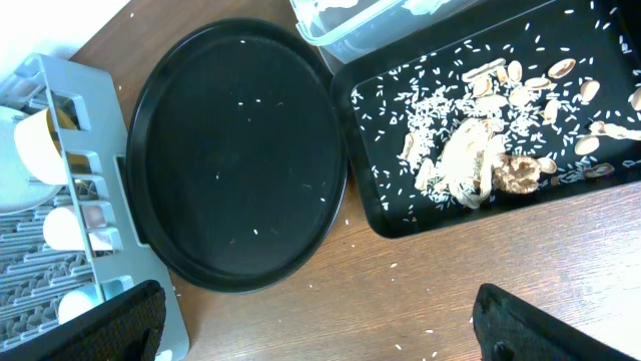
Estimate the camera's range to the spot at pixel (472, 102). Tell me briefly. Answer: That's 32.6 cm.
Find the shallow black rectangular tray and give the pixel. Answer: (409, 209)
